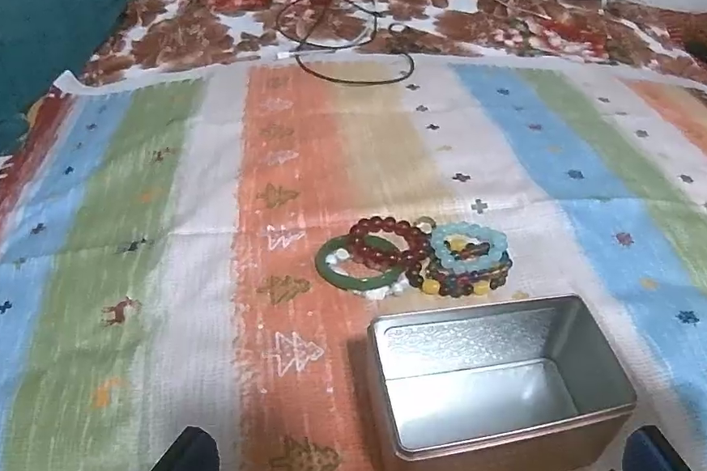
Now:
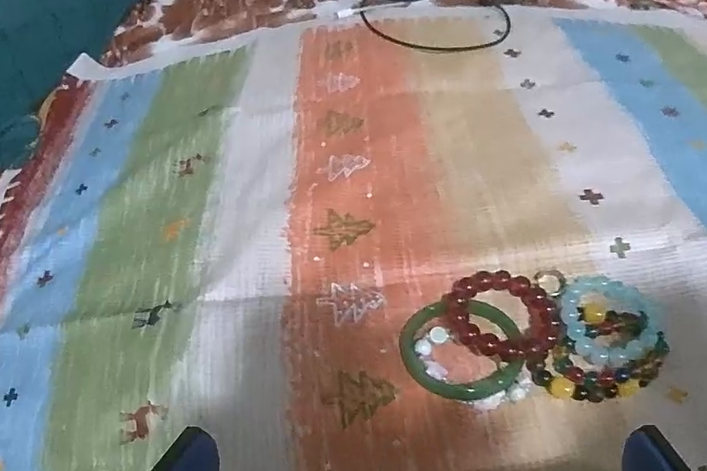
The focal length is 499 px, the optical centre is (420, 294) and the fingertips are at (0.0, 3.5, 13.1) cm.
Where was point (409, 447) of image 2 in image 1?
[319, 316]
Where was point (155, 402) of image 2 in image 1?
[132, 298]
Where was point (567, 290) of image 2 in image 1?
[437, 230]
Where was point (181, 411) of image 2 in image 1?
[152, 304]
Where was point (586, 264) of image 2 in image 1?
[453, 215]
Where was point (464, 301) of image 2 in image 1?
[361, 234]
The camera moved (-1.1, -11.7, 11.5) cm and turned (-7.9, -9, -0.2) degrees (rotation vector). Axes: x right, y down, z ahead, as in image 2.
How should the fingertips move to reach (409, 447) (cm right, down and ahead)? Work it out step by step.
Same point in image 1: (319, 316)
Lens distortion: small
Without the rotation = (319, 316) rotated by (7.9, 9, 0.2) degrees = (399, 247)
Parallax in y = 247 − 447 = -200 px
Pixels from centre = 247 − 294 = -47 px
Depth = (focal length × move down − pixels from centre × move ahead) ÷ parallax = (499 × (-11.7) − (-47) × 11.5) ÷ (-200) = (-5838.3 − (-540.5)) ÷ (-200) = -5297.8 ÷ (-200) = 26.5 cm
Right of the camera ≈ -0.6 cm
Down from the camera ≈ 8.4 cm
From the fingertips = (right, down, depth) − fingertips = (-0.6, 8.4, 26.5) − (0.0, 3.5, 13.1) = (-0.6, 4.9, 13.4) cm
Between the fingers? no
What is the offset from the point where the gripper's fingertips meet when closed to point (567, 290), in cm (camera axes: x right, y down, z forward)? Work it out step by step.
Same point in image 1: (437, 230)
Lens distortion: small
Without the rotation = (437, 230) rotated by (7.9, 9, 0.2) degrees = (519, 157)
Parallax in y = 157 − 290 = -133 px
Pixels from centre = 157 − 294 = -137 px
Depth = (focal length × move down − pixels from centre × move ahead) ÷ parallax = (499 × (-11.7) − (-137) × 11.5) ÷ (-133) = (-5838.3 − (-1575.5)) ÷ (-133) = -4262.8 ÷ (-133) = 32.1 cm
Right of the camera ≈ 9.7 cm
Down from the camera ≈ -0.2 cm
From the fingertips = (right, down, depth) − fingertips = (9.7, -0.2, 32.1) − (0.0, 3.5, 13.1) = (9.7, -3.7, 19.0) cm
Between the fingers? no
